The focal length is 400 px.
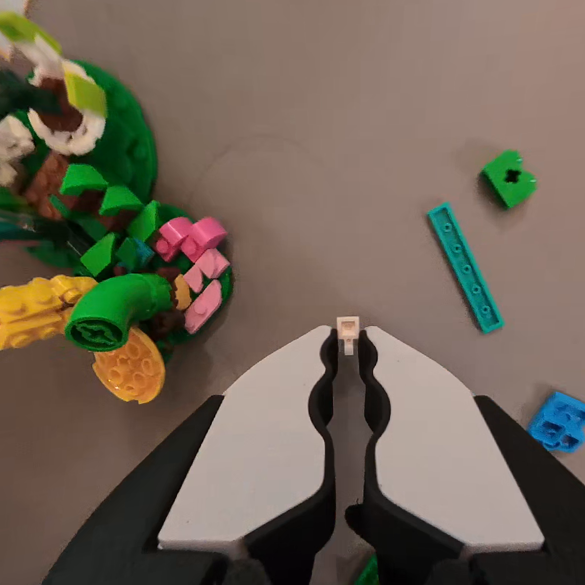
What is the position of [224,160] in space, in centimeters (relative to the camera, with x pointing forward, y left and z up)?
(16.5, 2.3, 4.7)

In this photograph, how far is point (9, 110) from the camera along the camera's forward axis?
14.3 cm

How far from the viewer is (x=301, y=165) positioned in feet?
0.511

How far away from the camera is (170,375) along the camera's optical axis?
179 millimetres

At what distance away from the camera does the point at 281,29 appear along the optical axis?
15.5cm

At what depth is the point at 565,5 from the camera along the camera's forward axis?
0.126m

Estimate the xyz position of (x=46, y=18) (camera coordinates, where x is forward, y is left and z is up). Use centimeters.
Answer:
(18.3, 8.8, 9.9)

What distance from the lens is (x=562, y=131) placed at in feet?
0.418

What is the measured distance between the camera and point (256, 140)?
161 millimetres

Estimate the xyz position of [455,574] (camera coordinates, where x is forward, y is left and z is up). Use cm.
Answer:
(4.9, -2.4, -4.2)

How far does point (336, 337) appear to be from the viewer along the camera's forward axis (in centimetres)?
12.1

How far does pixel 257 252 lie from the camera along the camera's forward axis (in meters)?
0.163
